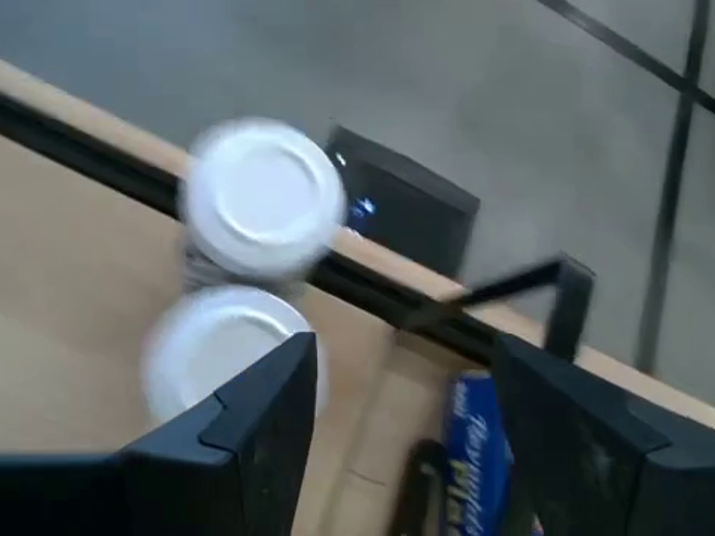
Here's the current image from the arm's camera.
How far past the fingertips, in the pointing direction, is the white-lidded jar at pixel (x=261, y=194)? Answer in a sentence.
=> Along the gripper's pointing direction, the white-lidded jar at pixel (x=261, y=194) lies ahead of the fingertips by 41 mm.
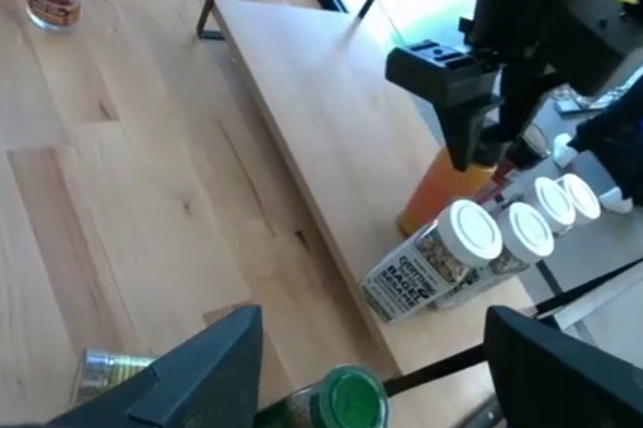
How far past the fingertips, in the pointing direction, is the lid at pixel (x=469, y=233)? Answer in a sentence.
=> Along the gripper's pointing direction, the lid at pixel (x=469, y=233) lies ahead of the fingertips by 198 mm.
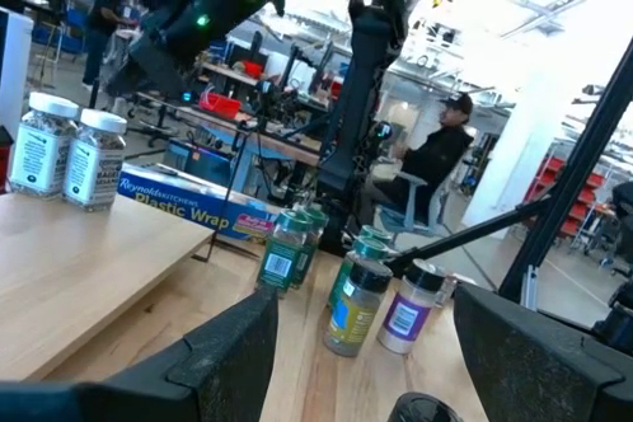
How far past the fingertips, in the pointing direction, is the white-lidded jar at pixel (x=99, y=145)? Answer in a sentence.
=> Along the gripper's pointing direction, the white-lidded jar at pixel (x=99, y=145) lies ahead of the fingertips by 340 mm.
